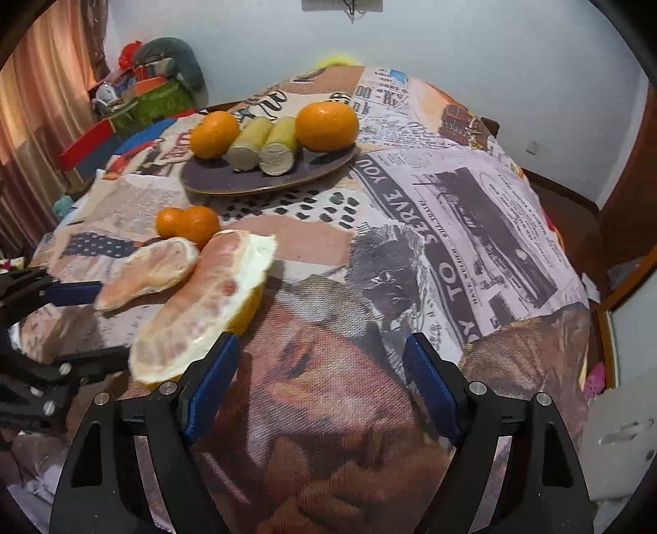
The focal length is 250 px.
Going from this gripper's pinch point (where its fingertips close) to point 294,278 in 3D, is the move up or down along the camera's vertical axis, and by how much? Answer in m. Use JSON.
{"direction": "up", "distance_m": 0.033}

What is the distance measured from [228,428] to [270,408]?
0.080ft

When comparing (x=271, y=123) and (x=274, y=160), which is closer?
(x=274, y=160)

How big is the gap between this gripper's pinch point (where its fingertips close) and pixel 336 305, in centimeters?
2.6

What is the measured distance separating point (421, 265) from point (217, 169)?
237 millimetres

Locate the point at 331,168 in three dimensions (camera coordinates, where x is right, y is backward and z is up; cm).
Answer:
(0.9, -20.7, 8.9)

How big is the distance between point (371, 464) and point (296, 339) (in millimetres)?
77

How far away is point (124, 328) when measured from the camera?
13.8cm

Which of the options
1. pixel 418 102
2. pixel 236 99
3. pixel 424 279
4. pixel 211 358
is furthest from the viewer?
pixel 236 99

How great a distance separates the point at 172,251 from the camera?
146mm

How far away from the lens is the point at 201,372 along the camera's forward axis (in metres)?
0.080

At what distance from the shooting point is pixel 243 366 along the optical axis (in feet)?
0.411

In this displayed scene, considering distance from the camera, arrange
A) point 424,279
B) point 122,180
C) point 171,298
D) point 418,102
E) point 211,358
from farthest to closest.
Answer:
point 418,102 > point 122,180 > point 424,279 > point 171,298 > point 211,358

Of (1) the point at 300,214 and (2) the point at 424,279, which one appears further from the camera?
(1) the point at 300,214

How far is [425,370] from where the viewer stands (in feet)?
0.286

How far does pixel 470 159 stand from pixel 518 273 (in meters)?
0.171

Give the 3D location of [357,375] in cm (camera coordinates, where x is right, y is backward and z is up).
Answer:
(1.8, -12.1, -5.2)

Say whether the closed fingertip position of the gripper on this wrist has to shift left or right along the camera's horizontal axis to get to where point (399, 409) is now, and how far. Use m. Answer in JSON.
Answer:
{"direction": "right", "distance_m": 0.038}

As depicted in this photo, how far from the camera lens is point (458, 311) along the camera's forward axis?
0.496 feet

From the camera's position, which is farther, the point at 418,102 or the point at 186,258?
the point at 418,102

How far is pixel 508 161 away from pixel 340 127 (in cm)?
38.7

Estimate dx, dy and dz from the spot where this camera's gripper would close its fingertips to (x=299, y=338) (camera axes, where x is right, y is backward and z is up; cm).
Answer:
(-1.3, -0.6, 0.1)

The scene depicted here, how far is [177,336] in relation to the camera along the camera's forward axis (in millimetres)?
115

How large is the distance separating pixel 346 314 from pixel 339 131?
0.175m

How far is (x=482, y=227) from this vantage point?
0.202m

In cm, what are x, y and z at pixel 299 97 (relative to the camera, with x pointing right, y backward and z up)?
(-4.4, -41.5, 34.3)

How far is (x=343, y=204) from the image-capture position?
203 mm
